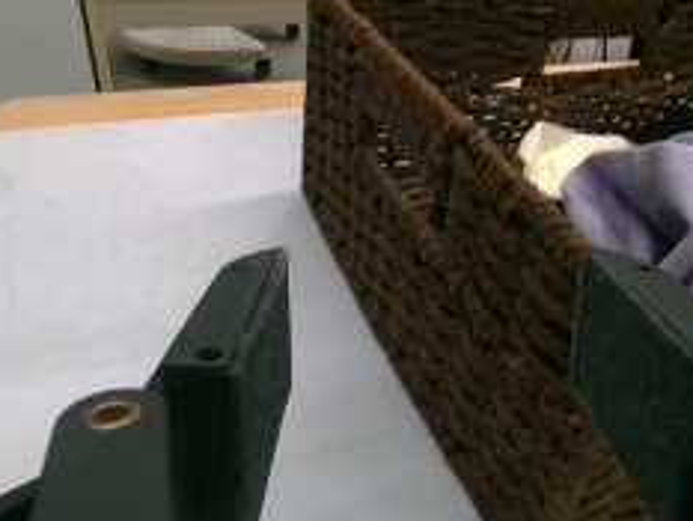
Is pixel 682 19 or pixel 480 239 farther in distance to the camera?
pixel 682 19

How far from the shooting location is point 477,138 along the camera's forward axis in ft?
0.629

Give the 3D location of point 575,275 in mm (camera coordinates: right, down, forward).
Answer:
(56, 4, 155)

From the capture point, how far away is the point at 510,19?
36.6cm

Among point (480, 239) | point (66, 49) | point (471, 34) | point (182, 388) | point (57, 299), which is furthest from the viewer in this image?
point (66, 49)

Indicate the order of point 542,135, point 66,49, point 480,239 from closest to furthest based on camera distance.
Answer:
point 480,239 → point 542,135 → point 66,49

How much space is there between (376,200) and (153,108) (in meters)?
0.294

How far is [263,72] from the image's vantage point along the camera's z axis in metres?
2.069

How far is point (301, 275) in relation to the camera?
1.084ft

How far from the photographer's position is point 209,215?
0.365m

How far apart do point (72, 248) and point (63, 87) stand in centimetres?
126.6

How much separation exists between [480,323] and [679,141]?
0.521ft

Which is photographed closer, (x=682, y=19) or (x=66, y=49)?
(x=682, y=19)

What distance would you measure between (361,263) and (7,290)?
0.166 m

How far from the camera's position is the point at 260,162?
1.369 feet

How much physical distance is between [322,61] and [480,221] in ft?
0.495

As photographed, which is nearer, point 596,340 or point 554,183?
point 596,340

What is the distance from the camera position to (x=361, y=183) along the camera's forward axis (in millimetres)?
295

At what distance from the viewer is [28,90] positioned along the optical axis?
4.673 ft

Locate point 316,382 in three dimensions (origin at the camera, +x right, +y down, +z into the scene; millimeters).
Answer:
(-12, 52, 274)

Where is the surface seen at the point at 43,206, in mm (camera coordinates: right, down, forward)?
(-167, -30, 361)

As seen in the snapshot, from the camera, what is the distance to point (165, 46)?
75.25 inches

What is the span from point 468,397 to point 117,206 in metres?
0.236
